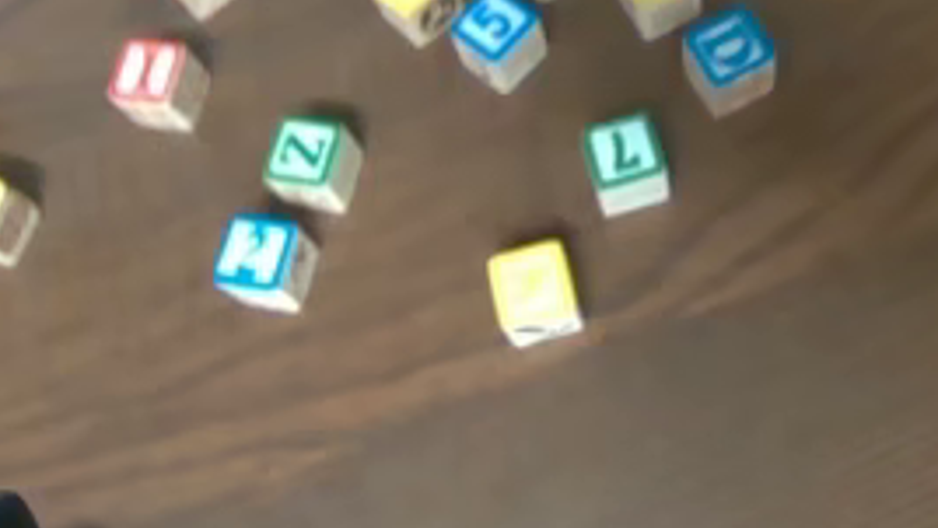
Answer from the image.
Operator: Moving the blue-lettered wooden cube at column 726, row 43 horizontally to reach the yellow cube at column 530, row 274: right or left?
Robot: left
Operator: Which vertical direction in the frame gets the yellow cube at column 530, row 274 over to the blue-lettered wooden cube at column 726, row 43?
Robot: up
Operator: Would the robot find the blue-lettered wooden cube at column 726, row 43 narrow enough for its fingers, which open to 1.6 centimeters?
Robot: No.
